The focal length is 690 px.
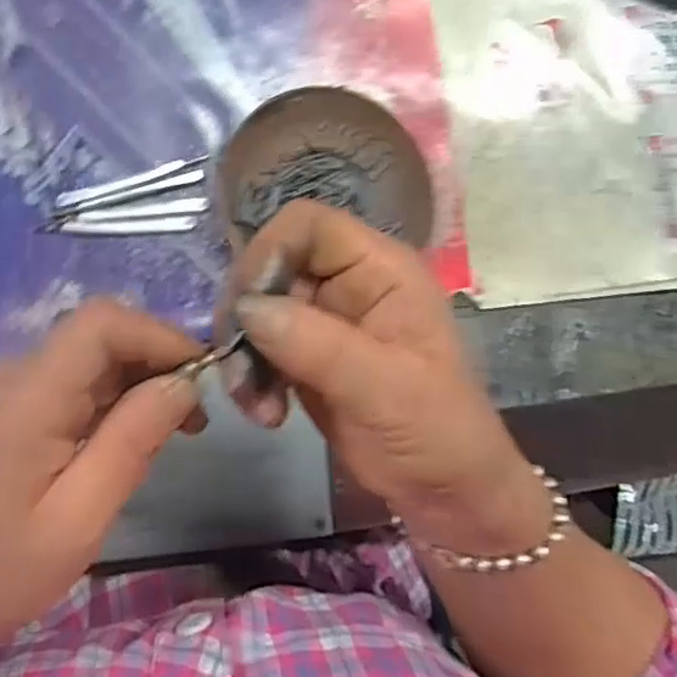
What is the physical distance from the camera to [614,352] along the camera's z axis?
17.53 inches

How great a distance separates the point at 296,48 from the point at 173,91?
0.077 m

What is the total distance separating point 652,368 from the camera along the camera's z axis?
45.3 centimetres

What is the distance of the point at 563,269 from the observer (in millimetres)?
434

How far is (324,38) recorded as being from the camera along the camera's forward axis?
0.382 m

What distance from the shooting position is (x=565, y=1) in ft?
1.391

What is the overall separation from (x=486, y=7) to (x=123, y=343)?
0.317m

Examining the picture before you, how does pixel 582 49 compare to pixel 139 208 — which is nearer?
pixel 139 208

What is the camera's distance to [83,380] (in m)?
0.214

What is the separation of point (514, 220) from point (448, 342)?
0.199m

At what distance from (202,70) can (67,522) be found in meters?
0.253

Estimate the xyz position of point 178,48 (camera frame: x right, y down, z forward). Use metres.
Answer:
(-0.089, -0.163, 0.358)

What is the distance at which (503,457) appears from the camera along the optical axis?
269 millimetres

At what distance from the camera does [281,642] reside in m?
0.307

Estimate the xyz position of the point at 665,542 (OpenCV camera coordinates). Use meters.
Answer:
(0.428, 0.257, 1.148)

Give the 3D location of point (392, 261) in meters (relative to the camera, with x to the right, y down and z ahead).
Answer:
(0.017, -0.028, 0.241)

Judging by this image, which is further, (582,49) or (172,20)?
(582,49)

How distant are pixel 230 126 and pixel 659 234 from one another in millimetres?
263

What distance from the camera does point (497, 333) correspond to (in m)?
0.430

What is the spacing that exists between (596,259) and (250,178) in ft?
0.688
